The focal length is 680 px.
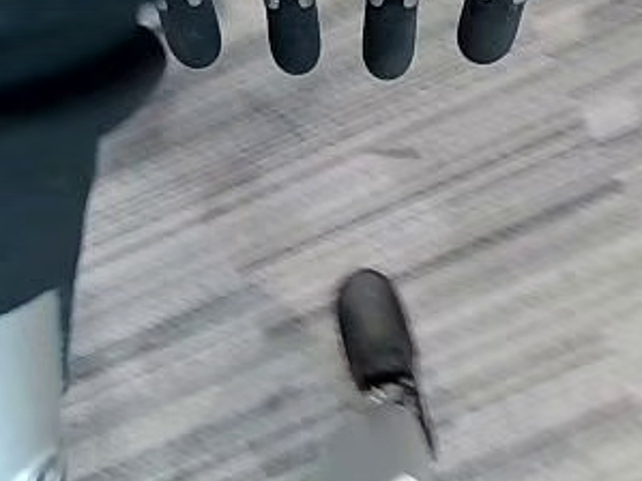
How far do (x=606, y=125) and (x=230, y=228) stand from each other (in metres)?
0.371

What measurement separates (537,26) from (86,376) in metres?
0.551

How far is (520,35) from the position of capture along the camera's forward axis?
65.7 centimetres

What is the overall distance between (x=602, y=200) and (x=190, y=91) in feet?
1.363

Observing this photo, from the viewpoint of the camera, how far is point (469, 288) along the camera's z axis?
2.069 ft

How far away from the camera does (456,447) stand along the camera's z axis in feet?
2.018

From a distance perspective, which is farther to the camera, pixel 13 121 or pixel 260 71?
pixel 260 71

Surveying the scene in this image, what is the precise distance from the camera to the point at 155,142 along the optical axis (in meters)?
0.683

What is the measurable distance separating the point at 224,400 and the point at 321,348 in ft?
0.333

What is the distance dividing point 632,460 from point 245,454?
0.345m

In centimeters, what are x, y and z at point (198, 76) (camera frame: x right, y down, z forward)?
(-12.5, -16.7, 68.9)

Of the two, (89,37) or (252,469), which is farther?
(252,469)

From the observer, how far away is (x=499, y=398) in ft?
2.025

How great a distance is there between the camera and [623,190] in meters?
0.627

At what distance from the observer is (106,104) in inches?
2.50

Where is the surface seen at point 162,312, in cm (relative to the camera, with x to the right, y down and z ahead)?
(-15.2, 6.8, 65.5)

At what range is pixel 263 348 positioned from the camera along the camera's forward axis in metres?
0.639

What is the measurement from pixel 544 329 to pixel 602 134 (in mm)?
193

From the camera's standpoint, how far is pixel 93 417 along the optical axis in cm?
64.9

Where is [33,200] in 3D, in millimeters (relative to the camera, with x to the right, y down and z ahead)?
(-27, -4, 63)

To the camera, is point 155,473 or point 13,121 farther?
point 155,473
